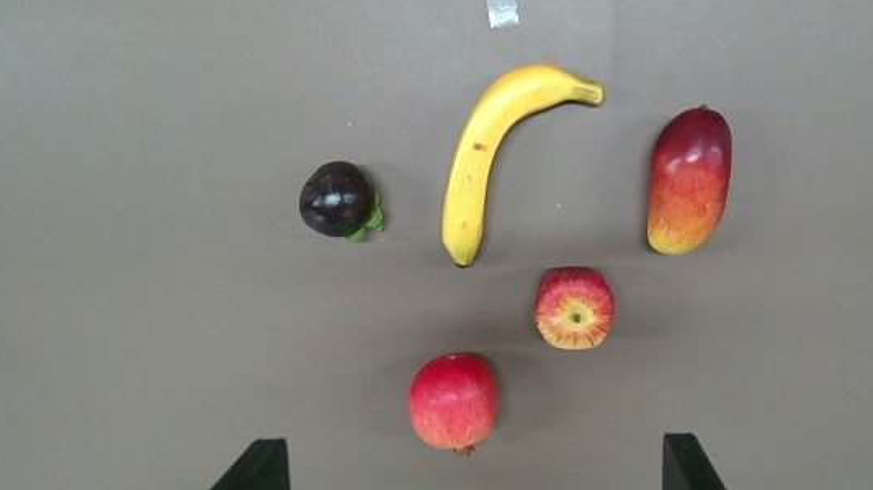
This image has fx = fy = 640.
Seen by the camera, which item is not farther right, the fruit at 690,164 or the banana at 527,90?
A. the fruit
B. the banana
B. the banana
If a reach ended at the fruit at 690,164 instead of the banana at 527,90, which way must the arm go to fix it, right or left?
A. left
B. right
A. left
